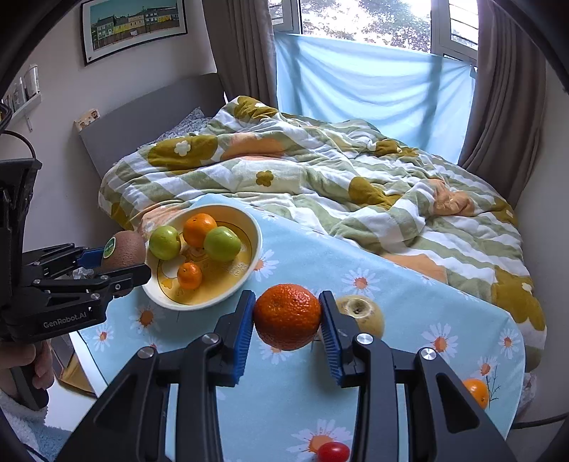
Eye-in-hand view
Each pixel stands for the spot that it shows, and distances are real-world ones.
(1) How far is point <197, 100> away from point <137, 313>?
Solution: The distance is about 1482 mm.
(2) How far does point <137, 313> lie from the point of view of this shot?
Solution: Roughly 268 mm from the viewpoint.
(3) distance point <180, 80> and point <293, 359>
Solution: It's about 1616 mm.
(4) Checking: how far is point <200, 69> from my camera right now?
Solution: About 1128 mm.
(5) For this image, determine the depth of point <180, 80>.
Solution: Estimated at 1028 mm.
